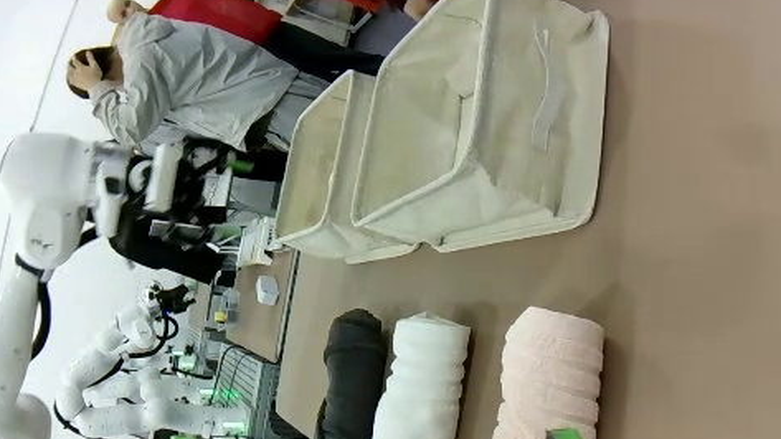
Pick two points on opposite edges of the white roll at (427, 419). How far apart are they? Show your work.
True span ~ 8.3 cm
Edge pixels: (377, 409), (456, 425)
Span in the image = sqrt((456 - 377)**2 + (425 - 409)**2) = 81 px
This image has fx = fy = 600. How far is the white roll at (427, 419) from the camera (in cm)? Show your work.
Distance = focal length * true span / span in the image = 600 * 8.3 / 81 = 61.5 cm
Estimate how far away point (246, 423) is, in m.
2.167
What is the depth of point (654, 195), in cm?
43.4
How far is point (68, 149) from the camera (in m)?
0.681
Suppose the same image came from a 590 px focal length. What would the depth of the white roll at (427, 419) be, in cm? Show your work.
Distance = focal length * true span / span in the image = 590 * 8.3 / 81 = 60.5 cm
